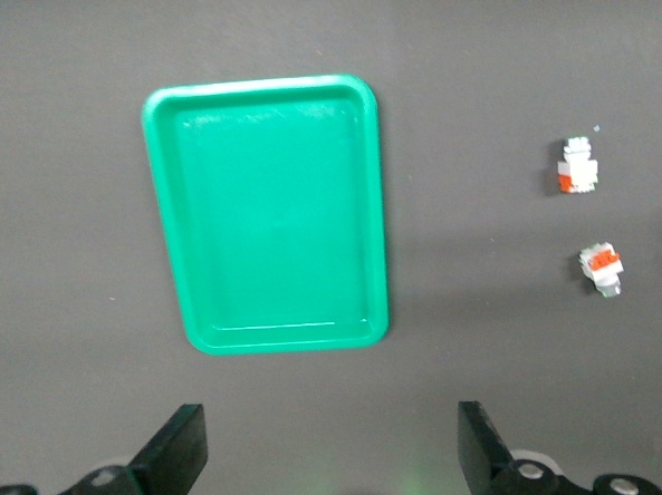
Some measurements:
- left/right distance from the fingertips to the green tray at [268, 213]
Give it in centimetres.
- left by 10.6 centimetres
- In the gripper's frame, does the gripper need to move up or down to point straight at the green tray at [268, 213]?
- up
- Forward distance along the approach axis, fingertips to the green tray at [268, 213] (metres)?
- approximately 0.388 metres
